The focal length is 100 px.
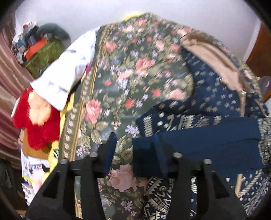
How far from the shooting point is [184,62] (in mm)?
265

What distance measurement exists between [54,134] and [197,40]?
1.955 feet

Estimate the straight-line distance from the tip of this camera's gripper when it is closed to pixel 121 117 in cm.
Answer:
9.6

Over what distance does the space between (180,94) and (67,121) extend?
0.27m

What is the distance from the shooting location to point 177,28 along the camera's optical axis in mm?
370

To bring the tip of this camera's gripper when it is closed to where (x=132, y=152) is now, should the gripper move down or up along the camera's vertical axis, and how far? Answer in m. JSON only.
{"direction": "down", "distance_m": 0.052}

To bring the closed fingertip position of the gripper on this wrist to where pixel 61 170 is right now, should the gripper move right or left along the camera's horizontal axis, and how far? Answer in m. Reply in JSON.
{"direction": "left", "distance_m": 0.057}

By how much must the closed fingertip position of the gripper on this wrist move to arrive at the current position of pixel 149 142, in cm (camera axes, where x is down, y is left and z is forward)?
(2.3, -2.3, 4.0)

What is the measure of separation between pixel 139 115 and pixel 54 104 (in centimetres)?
26.2

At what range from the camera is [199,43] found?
0.878 ft

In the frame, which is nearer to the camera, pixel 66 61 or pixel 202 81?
pixel 202 81

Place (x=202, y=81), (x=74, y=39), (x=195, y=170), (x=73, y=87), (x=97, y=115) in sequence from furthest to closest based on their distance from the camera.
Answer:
(x=74, y=39), (x=73, y=87), (x=97, y=115), (x=202, y=81), (x=195, y=170)

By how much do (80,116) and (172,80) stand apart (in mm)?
231

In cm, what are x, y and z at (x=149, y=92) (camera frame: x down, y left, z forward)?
(-3.7, -3.0, 22.7)

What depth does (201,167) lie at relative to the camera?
0.06 m

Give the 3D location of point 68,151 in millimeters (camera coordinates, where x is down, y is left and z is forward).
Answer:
(87, 139, 169)

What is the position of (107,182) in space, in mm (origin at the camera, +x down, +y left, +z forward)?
(137, 53, 153)

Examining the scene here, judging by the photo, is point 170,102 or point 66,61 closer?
point 170,102

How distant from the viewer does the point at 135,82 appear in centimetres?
25.1

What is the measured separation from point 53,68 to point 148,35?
40.7 centimetres

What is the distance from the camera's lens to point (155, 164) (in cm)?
15.6

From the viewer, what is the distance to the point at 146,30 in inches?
13.62

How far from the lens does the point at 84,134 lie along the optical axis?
19.9 cm

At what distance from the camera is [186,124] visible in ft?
0.61

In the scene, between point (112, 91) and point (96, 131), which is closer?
point (96, 131)

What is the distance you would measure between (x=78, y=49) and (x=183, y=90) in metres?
0.46

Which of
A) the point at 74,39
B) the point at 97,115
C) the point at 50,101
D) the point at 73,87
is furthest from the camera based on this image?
the point at 74,39
